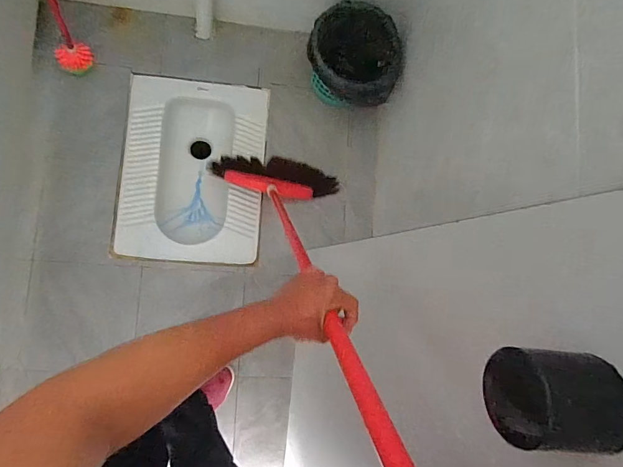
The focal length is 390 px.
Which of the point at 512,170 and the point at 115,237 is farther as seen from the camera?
the point at 115,237

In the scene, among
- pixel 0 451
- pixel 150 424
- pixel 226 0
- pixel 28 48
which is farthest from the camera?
pixel 226 0

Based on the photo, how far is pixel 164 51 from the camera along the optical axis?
4.071ft

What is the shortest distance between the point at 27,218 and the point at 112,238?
0.251 metres

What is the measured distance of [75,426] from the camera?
27.7cm

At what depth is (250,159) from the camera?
1.277 m

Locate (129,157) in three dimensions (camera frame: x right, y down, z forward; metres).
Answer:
(-0.578, -0.243, 1.199)

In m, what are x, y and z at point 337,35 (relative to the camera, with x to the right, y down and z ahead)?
(0.073, -0.587, 1.159)

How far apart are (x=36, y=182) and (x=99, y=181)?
176 mm

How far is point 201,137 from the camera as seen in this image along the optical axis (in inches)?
55.99

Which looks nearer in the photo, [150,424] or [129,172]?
[150,424]

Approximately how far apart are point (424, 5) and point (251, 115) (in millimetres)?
596

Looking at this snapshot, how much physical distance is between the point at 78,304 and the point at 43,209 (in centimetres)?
31.1

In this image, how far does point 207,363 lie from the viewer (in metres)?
0.392

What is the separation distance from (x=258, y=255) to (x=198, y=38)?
2.437 feet

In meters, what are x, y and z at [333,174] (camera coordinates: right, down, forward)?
(0.071, -0.198, 1.305)

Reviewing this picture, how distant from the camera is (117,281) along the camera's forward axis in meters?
1.202

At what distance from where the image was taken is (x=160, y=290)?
4.030ft

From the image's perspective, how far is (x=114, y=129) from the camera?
48.76 inches

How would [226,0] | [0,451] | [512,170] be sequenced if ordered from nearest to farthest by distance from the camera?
1. [0,451]
2. [512,170]
3. [226,0]

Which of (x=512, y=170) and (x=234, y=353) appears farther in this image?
(x=512, y=170)

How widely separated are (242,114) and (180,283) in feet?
1.951

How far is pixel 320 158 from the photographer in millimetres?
1299
